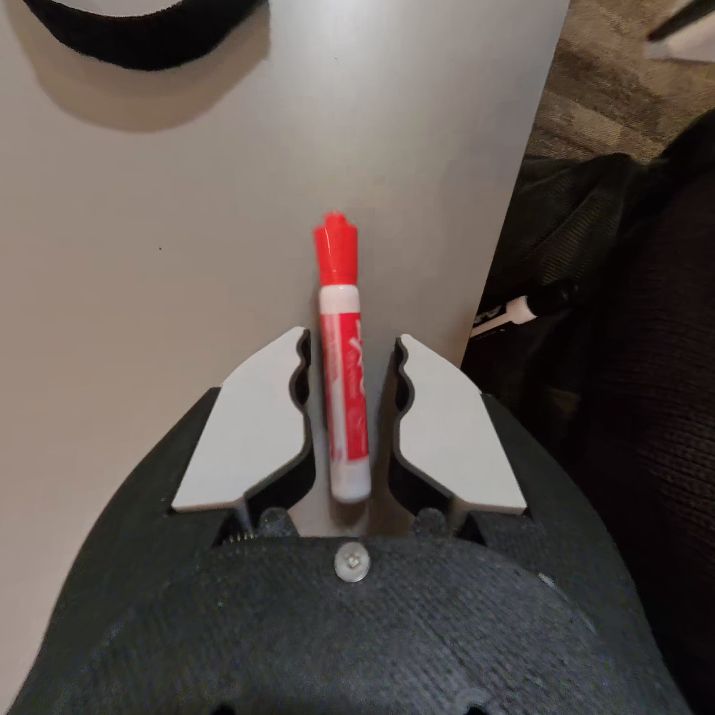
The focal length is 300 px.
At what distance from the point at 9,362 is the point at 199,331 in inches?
3.11

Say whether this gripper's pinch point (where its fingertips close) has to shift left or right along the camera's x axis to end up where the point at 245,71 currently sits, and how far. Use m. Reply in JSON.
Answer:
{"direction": "left", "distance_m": 0.050}

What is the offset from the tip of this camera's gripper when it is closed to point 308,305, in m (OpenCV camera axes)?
(-0.022, -0.017, 0.002)

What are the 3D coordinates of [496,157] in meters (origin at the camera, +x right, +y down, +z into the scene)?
(0.072, -0.104, 0.156)

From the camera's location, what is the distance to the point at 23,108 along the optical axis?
0.415 feet

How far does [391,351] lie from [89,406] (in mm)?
141

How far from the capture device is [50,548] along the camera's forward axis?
0.13 metres

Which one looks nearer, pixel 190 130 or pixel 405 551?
pixel 405 551

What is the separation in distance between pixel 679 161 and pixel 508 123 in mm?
137

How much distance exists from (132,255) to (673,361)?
0.861 feet

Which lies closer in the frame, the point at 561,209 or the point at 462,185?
the point at 462,185

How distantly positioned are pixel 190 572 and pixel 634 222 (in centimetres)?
28.0

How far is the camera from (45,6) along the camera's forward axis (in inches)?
4.39

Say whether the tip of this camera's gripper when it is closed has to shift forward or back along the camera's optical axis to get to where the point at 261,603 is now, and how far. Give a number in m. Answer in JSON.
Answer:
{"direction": "back", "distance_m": 0.099}

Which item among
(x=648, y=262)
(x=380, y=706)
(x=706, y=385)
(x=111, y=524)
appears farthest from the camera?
(x=648, y=262)

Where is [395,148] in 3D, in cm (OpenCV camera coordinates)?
(1.9, -10.4, 14.9)

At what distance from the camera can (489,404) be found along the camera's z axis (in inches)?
3.48

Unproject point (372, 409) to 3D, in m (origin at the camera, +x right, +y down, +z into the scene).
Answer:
(0.007, 0.026, 0.152)

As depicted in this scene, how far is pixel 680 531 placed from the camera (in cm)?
12.6

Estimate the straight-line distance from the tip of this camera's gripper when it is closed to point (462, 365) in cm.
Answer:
9.0

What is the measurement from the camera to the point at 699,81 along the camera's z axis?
0.97 meters

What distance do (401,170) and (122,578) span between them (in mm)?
175

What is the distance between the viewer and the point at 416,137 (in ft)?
0.49

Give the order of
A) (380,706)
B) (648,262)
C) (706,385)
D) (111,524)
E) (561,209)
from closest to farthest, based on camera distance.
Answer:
(380,706)
(111,524)
(706,385)
(648,262)
(561,209)

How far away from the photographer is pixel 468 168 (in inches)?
6.07

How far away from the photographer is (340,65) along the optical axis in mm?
144

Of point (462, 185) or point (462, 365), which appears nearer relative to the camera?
point (462, 185)
